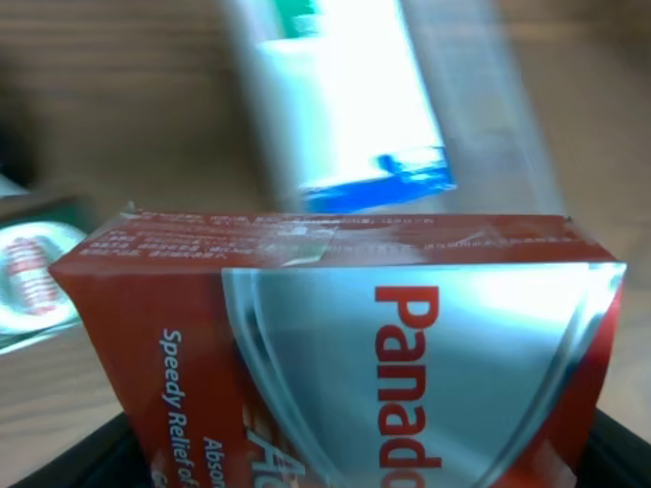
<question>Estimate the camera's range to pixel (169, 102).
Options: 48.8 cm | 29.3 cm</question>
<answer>29.3 cm</answer>
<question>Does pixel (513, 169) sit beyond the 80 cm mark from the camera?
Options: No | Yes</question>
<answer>No</answer>
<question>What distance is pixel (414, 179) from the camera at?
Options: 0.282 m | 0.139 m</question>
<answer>0.282 m</answer>
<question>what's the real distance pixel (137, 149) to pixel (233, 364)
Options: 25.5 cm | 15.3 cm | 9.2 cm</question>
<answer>25.5 cm</answer>
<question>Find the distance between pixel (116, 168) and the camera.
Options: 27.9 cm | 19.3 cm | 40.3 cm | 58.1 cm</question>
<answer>27.9 cm</answer>
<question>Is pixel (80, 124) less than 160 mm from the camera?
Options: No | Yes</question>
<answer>No</answer>
